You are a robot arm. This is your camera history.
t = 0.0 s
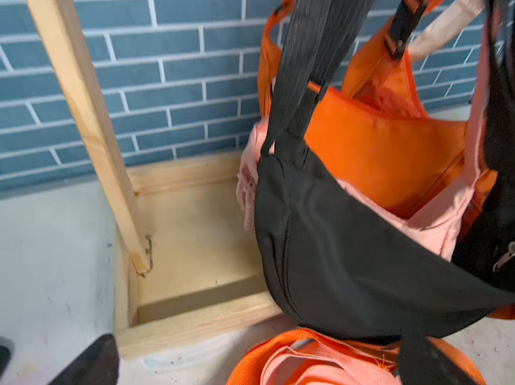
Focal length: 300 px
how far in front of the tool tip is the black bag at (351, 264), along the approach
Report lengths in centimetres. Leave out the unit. 15.0
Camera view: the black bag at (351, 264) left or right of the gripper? right
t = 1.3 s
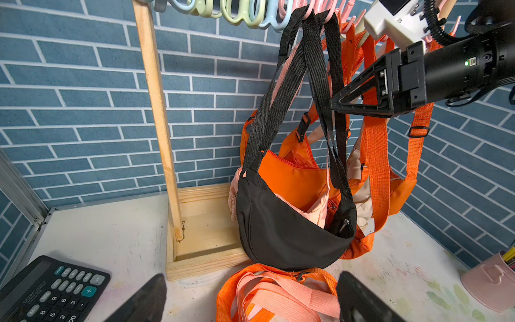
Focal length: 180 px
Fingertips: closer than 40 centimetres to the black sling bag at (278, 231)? Yes
